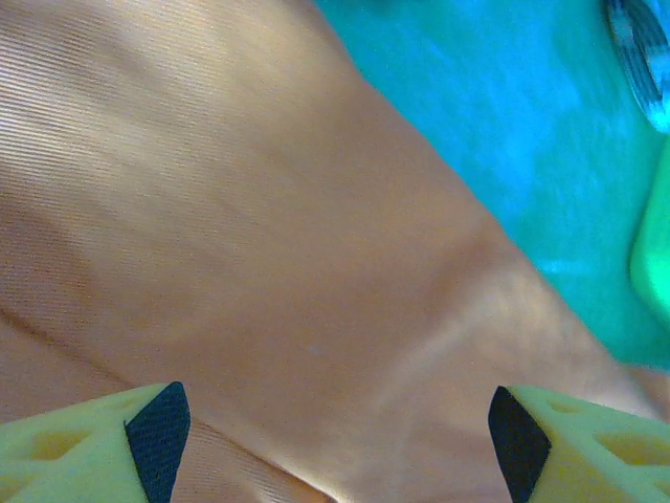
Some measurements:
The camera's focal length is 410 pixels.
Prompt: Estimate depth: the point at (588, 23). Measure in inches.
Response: 12.5 inches

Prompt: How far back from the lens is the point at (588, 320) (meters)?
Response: 0.359 meters

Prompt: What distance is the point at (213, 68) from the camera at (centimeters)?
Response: 14.8 centimeters

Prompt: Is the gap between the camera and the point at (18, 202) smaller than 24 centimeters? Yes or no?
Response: Yes

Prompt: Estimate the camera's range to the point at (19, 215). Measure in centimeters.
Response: 12.9 centimeters

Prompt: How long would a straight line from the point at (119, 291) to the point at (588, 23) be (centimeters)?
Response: 37.7 centimeters

